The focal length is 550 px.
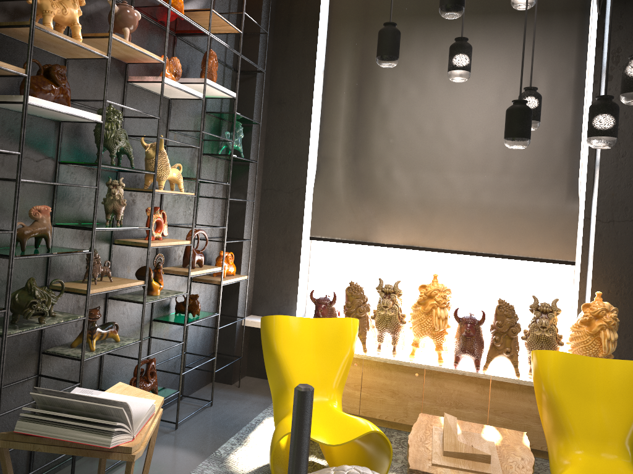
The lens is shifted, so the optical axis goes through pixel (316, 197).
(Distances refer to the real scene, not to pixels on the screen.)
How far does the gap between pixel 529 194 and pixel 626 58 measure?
3.94ft

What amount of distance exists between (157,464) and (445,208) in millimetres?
2826

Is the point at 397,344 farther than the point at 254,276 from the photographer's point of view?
No

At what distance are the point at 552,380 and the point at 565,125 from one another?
2.14 m

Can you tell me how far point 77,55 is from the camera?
2.83m

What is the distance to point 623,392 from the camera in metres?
2.97

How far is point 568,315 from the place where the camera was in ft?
14.8

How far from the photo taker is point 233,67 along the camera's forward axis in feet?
15.6

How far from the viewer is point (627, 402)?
2.95 metres

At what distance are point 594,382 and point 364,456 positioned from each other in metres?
1.36

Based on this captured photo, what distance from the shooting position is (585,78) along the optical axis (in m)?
4.32

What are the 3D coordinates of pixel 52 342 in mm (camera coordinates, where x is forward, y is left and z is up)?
(2956, 1429, -784)

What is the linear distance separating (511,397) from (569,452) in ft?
2.80

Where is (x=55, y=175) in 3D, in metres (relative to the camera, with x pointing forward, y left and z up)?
(2.89, 1.38, 0.12)

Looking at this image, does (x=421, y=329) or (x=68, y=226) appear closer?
(x=68, y=226)

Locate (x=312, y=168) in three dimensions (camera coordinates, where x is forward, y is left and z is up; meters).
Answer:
(5.05, 0.04, 0.27)

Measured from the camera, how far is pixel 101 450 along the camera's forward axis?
7.10ft

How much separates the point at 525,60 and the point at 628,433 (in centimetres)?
281

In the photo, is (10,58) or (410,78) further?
(410,78)

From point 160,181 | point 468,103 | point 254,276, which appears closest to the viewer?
point 160,181

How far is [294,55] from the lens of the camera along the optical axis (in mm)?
5014

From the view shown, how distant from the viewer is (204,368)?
4.63 m

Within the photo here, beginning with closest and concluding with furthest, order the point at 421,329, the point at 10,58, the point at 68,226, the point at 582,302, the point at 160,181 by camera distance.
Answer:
the point at 10,58 < the point at 68,226 < the point at 160,181 < the point at 421,329 < the point at 582,302
